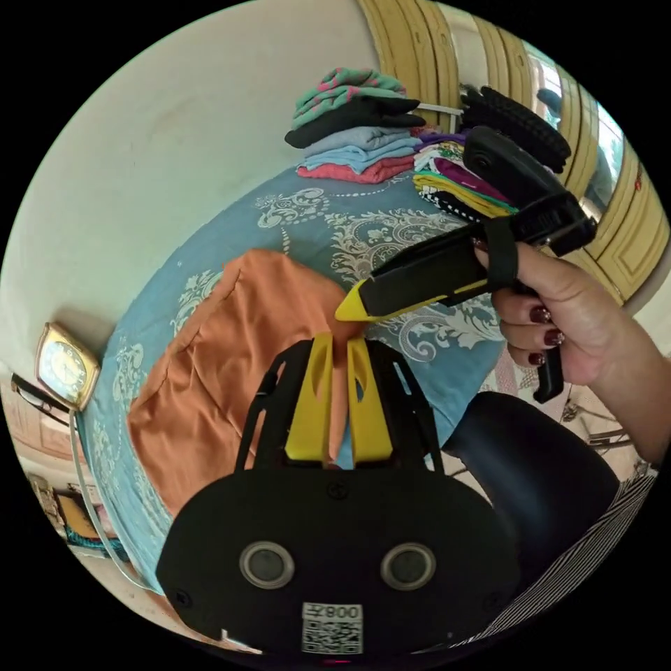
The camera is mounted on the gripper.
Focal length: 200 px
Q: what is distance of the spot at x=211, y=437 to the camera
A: Estimated at 28.1 centimeters.
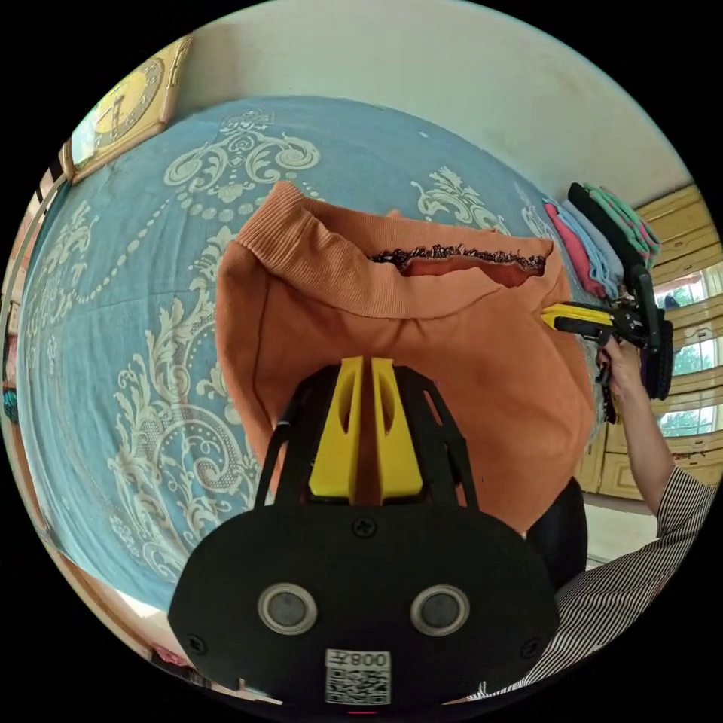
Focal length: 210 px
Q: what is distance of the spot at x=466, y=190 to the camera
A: Estimated at 35.0 centimeters.
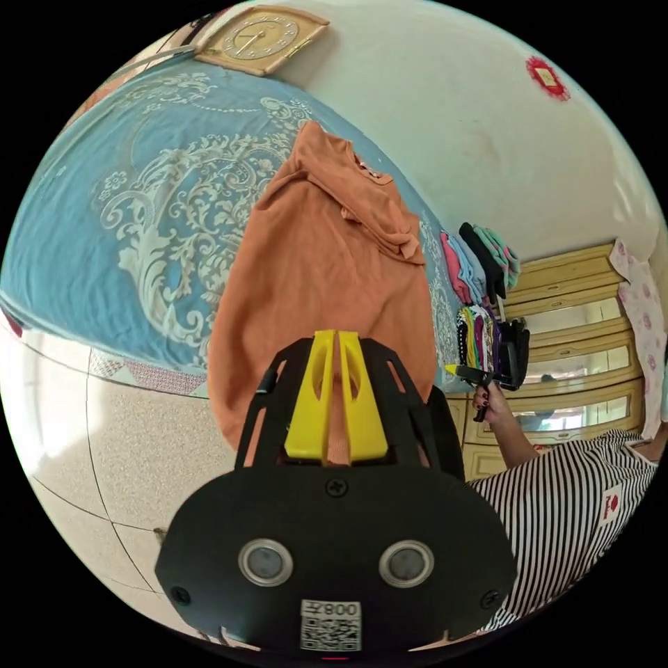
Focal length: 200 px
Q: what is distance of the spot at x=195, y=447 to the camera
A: Estimated at 60.0 centimeters.
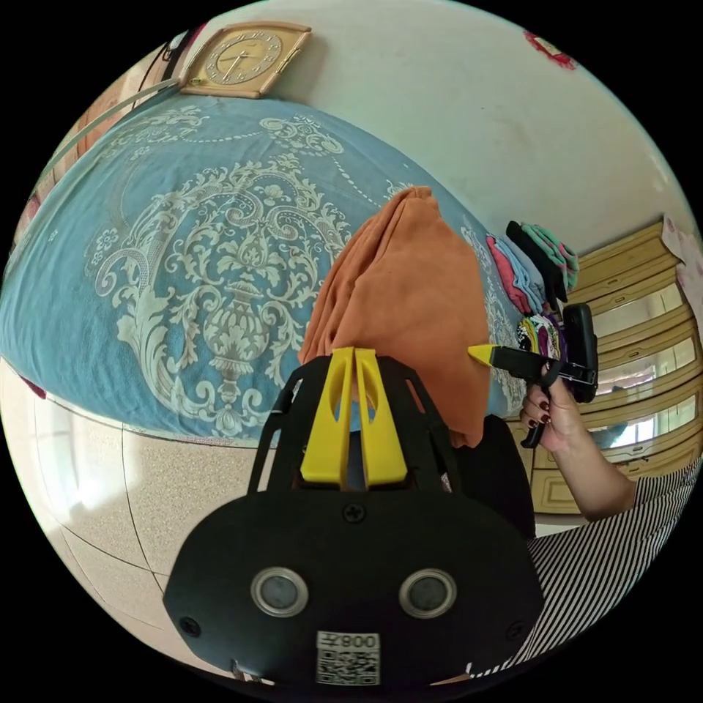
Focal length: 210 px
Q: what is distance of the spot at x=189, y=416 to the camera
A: Estimated at 18.2 centimeters.
